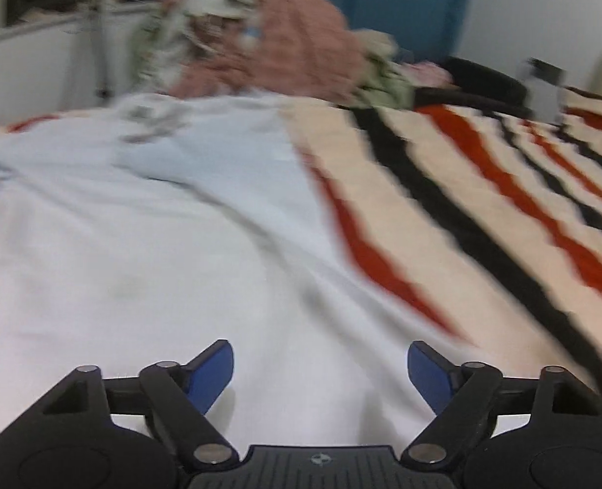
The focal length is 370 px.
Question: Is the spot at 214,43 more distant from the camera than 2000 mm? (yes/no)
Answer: no

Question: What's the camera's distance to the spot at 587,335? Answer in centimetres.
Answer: about 31.8 cm

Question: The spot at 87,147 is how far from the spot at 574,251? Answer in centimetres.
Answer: about 75.8 cm

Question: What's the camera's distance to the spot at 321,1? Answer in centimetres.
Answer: about 112.0 cm

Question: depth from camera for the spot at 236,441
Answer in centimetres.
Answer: about 19.9 cm

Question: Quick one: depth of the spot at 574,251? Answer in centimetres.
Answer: about 45.7 cm

